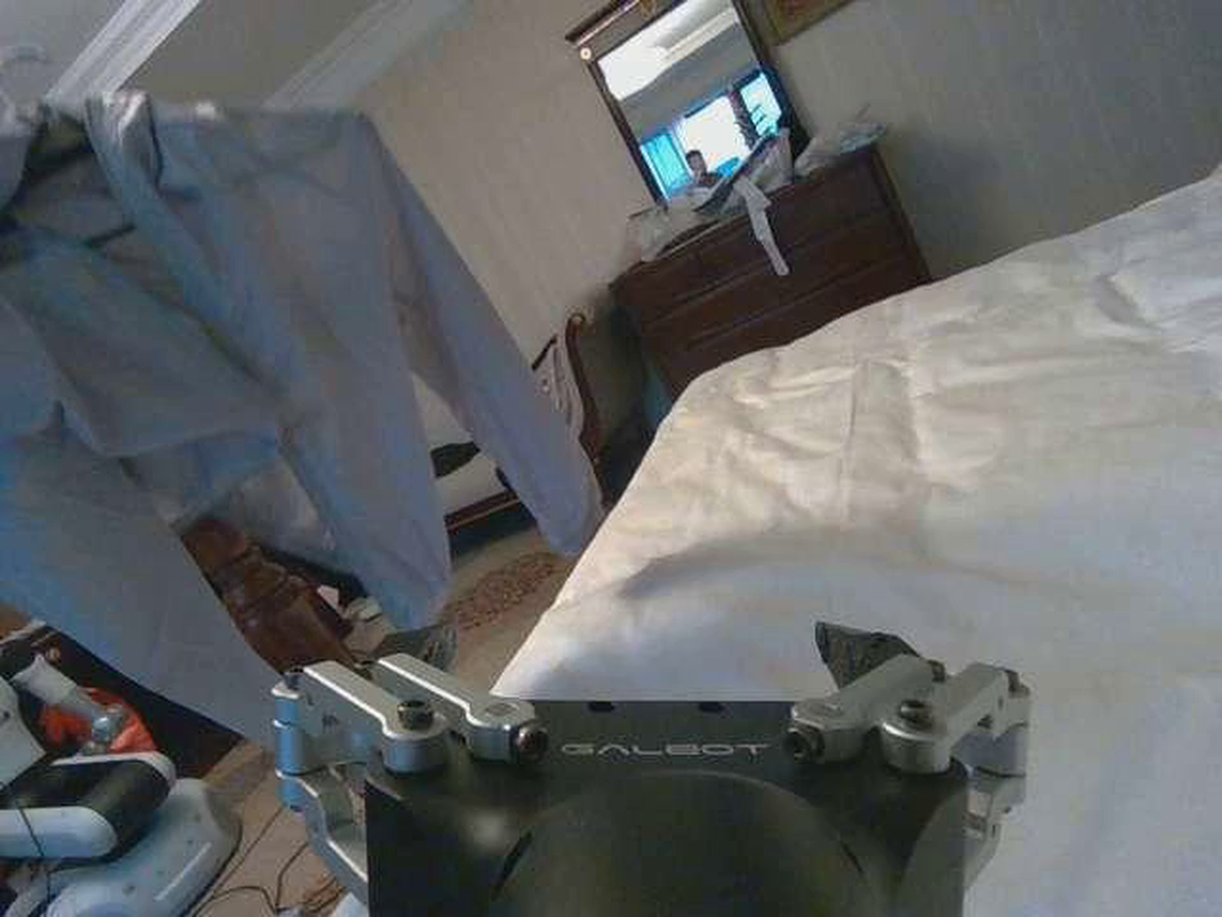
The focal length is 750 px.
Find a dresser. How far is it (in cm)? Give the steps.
Location: (707, 304)
Edges: (636, 331), (901, 212)
Apparent span = √((901 - 636)² + (331 - 212)²) = 290 px
Physical span ≈ 114.3 cm
Distance from the camera = focal length × physical span / apparent span = 750 × 114.3 / 290 = 295.6 cm
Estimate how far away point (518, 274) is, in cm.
387.0
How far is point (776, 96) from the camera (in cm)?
312.6
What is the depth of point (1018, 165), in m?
2.994
